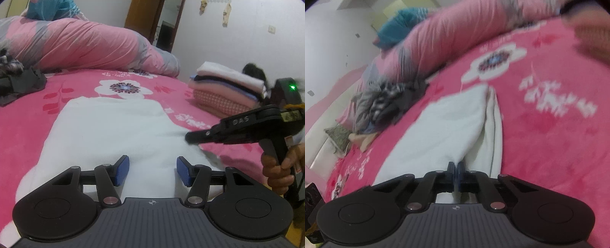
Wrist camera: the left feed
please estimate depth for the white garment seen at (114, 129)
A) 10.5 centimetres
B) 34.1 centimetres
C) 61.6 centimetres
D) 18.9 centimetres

D

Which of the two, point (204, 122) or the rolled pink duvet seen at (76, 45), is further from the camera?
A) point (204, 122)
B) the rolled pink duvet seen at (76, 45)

B

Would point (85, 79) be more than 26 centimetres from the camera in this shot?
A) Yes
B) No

A

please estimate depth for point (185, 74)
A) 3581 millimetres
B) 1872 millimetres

B

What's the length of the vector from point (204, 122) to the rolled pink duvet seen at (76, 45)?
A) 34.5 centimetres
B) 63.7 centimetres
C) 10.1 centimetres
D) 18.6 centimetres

B

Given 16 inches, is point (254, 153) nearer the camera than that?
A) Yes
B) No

A

